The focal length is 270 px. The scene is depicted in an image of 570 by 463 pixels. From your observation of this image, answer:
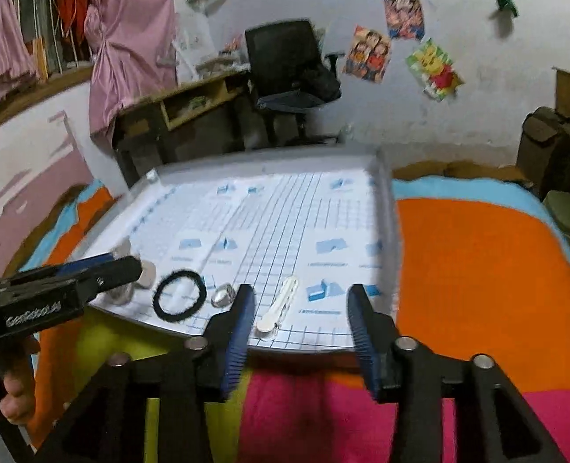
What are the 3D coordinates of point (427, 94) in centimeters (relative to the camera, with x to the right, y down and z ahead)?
(97.1, -93.8, 151.1)

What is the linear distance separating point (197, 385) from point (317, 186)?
0.856 feet

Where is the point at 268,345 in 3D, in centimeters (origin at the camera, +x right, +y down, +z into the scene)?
(-1.1, 7.4, 16.5)

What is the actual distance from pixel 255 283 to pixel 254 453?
129mm

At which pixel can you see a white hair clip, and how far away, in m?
(281,309), 0.184 m

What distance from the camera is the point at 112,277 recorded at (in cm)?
13.8

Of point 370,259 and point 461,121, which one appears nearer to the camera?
point 370,259

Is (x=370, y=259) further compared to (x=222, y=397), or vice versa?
(x=370, y=259)

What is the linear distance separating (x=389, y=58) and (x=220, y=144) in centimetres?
137.3

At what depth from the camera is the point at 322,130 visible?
193.1 centimetres

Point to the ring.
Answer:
[223,294]

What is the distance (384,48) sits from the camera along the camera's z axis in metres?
1.414

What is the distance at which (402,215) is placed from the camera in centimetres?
24.5

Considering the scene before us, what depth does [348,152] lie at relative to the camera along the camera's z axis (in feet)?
1.020

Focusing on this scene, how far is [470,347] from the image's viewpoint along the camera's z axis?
14.0 cm

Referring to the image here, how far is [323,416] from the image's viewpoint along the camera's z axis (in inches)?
5.41

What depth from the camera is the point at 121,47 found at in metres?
0.956

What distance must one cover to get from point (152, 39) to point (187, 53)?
0.424m

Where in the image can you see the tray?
[390, 233]

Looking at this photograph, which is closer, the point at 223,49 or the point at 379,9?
the point at 379,9
